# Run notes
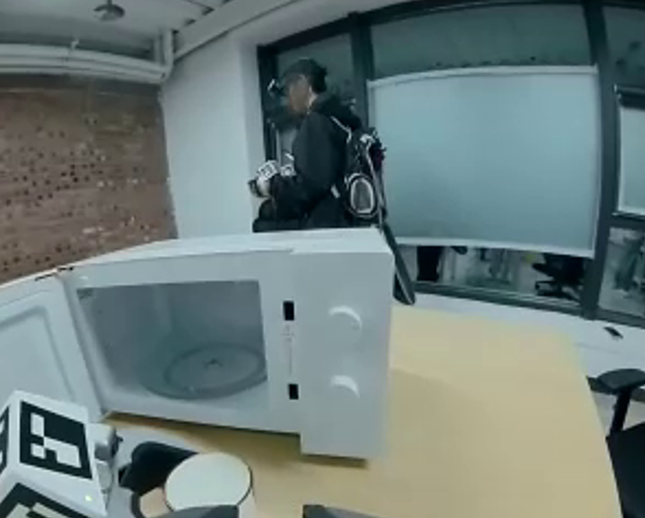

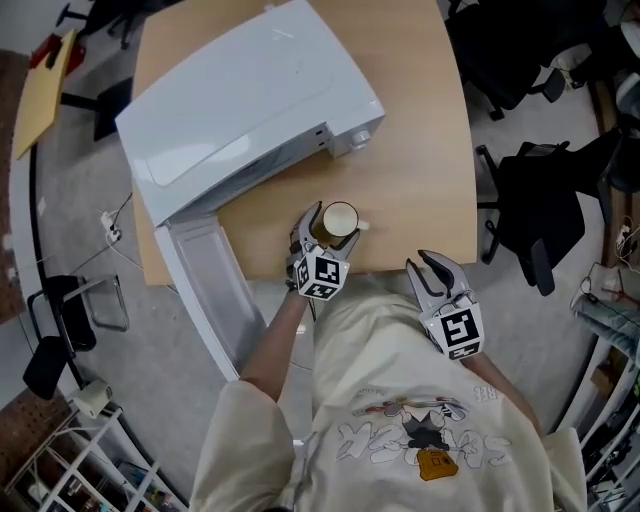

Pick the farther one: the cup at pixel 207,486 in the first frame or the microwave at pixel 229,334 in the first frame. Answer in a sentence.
Of the cup at pixel 207,486 in the first frame and the microwave at pixel 229,334 in the first frame, the one sitting further away is the microwave.
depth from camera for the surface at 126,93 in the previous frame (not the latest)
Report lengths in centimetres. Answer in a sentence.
The estimated depth of the surface at 126,93 in the previous frame (not the latest) from the camera is 256.3 cm.
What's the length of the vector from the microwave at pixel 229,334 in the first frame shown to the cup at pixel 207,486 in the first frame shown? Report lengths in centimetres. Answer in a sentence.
Measured point to point, the microwave at pixel 229,334 in the first frame shown and the cup at pixel 207,486 in the first frame shown are 40.0 cm apart.
